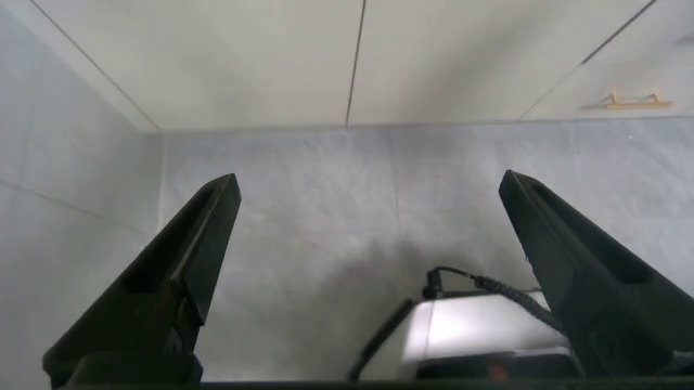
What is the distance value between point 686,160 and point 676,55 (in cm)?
48.9

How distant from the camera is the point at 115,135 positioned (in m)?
0.62

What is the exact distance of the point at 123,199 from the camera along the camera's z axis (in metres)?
0.64

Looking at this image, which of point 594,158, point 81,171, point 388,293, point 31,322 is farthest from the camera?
point 594,158

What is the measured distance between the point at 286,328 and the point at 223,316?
13.4 cm

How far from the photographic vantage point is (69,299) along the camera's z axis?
500mm

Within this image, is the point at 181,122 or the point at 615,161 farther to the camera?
the point at 615,161

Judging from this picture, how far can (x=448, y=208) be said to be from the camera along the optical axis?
841mm

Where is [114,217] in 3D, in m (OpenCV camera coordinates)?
(-0.397, 0.032, 0.613)

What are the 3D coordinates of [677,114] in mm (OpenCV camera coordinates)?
(831, -210, 869)

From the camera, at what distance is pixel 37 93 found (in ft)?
1.49

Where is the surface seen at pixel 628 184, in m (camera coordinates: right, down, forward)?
(0.734, -0.036, 0.900)

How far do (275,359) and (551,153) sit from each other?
0.83m

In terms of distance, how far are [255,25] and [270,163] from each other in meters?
0.40

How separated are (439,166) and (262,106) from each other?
447 millimetres

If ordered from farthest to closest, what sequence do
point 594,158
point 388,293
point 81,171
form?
point 594,158 → point 388,293 → point 81,171

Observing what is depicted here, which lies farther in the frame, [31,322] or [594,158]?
[594,158]

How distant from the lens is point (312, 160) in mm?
846

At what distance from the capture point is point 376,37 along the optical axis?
512 millimetres

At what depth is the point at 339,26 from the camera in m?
0.48

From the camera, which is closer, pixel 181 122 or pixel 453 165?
pixel 181 122

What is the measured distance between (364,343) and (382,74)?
0.54 meters

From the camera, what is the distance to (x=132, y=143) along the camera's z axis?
0.68m
